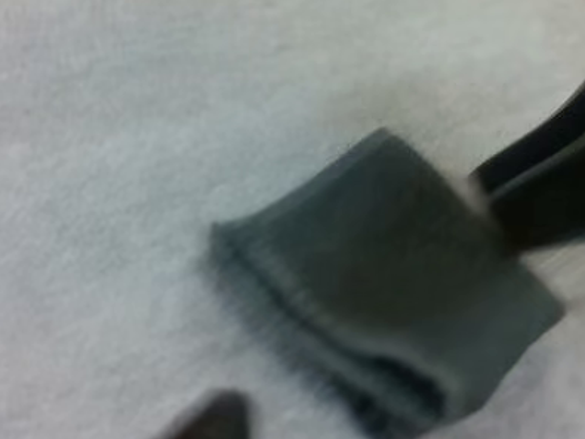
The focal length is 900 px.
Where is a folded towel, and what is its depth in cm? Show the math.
Position in the image: (396, 289)
Endpoints: (292, 191), (489, 397)
Apparent span = sqrt((489 - 292)^2 + (397 - 191)^2) = 285 px
Physical span ≈ 13.9 cm
Distance from the camera = focal length * physical span / apparent span = 900 * 13.9 / 285 = 43.9 cm
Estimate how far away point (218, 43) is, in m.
0.498
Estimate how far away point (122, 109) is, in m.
0.442
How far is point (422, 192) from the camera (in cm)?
48.1
